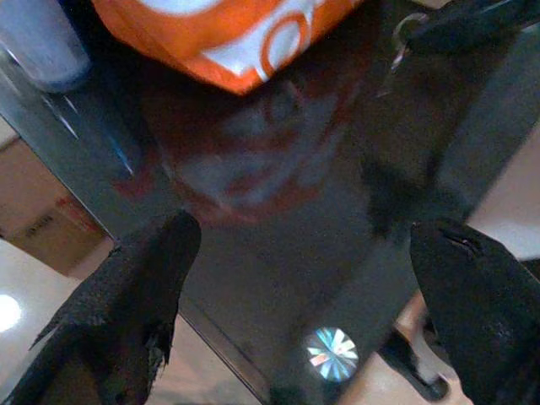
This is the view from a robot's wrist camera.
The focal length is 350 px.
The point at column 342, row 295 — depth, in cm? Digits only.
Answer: 22.6
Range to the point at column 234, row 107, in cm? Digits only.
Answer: 32.7
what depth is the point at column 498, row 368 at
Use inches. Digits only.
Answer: 2.4
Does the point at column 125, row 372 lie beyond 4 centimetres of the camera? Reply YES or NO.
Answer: YES
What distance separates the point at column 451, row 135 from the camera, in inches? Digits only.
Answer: 11.2
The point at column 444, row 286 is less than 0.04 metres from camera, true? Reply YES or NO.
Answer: NO
